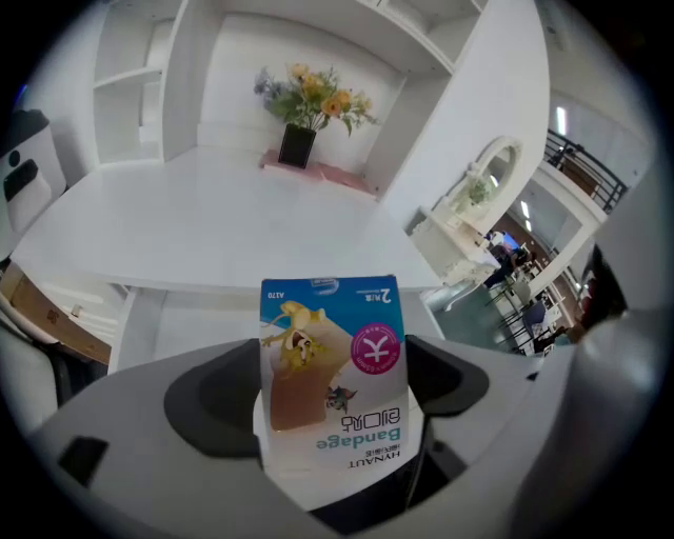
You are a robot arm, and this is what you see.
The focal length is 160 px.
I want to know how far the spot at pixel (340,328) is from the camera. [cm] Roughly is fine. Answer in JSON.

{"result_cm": 8}

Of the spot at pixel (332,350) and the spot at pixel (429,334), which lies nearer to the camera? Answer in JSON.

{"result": "spot at pixel (332,350)"}

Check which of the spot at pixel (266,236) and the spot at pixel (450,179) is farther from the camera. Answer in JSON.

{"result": "spot at pixel (450,179)"}

